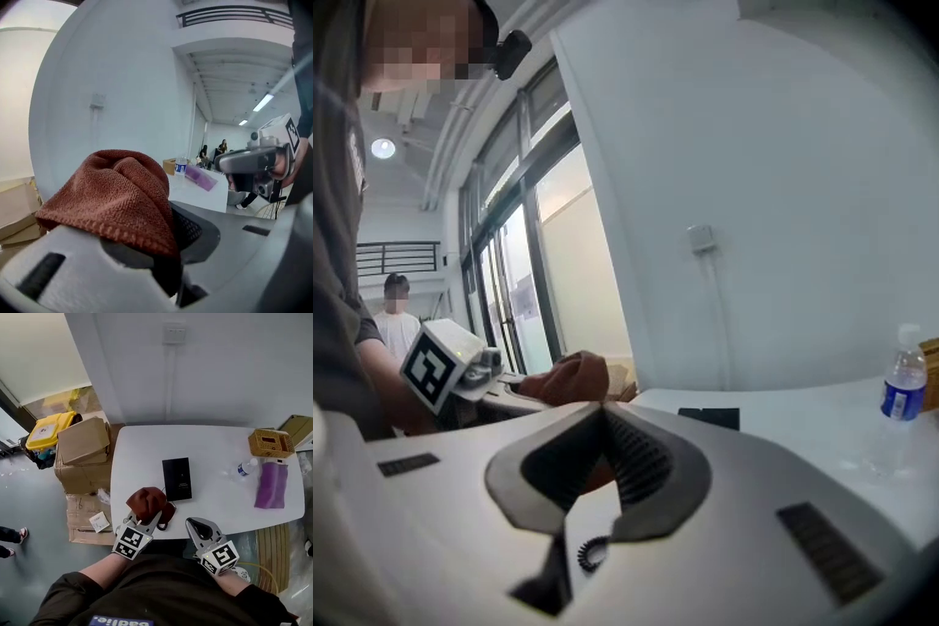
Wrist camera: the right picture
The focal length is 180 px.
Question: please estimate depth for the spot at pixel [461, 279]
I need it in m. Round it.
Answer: The camera is 2.54 metres from the spot at pixel [461, 279].

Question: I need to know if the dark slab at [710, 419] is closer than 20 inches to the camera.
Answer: Yes

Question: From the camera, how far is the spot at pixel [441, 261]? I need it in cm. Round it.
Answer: About 275 centimetres from the camera.

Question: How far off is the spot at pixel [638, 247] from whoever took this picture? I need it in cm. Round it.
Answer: 72 centimetres or so.

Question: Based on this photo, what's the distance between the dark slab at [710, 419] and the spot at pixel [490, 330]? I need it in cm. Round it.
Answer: 275 centimetres

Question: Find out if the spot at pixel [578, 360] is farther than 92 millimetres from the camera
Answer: Yes

